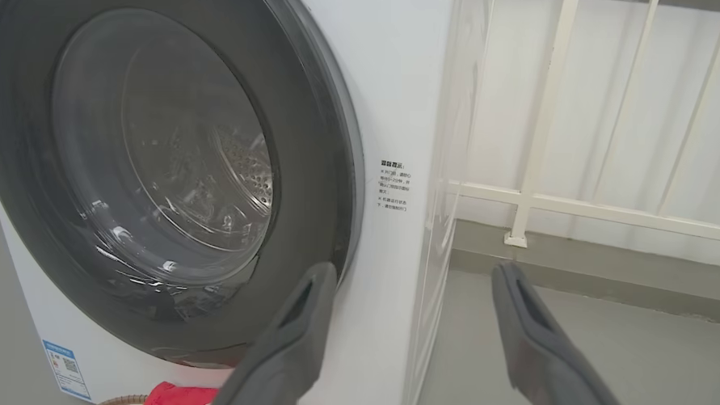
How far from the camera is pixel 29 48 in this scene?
0.462m

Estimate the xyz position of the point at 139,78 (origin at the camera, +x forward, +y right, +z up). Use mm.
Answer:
(489, -251, 140)

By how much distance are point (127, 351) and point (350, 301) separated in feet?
1.266

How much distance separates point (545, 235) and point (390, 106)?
1.203 meters

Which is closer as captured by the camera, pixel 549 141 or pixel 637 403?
pixel 637 403

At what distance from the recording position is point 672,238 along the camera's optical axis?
1221mm

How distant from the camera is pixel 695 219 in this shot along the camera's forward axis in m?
1.133

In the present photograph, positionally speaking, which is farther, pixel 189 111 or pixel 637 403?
pixel 637 403

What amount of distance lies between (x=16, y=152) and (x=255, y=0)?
0.393 meters

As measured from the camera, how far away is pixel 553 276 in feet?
3.761

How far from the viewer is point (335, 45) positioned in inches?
14.40

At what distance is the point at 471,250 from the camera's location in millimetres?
1231

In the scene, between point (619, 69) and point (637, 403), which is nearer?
point (637, 403)

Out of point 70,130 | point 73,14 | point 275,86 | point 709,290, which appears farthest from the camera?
point 709,290

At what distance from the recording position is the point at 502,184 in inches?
51.48

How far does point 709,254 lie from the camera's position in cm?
119.4

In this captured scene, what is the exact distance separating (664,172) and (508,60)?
1.955 feet

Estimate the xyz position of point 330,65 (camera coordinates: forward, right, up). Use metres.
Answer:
(0.355, -0.024, 0.116)

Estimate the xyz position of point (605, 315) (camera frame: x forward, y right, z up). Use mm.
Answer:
(1032, 697, -320)

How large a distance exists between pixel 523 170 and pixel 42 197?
1.192 metres

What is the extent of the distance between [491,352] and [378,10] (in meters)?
0.787

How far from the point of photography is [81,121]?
52.9 centimetres

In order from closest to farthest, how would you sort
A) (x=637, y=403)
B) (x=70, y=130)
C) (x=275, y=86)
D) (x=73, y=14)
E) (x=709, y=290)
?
1. (x=275, y=86)
2. (x=73, y=14)
3. (x=70, y=130)
4. (x=637, y=403)
5. (x=709, y=290)
